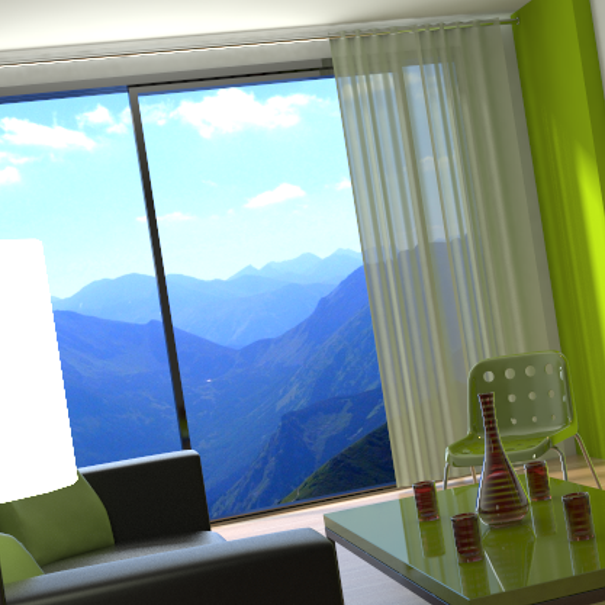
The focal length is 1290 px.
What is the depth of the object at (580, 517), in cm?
350.1
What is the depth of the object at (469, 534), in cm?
344.2
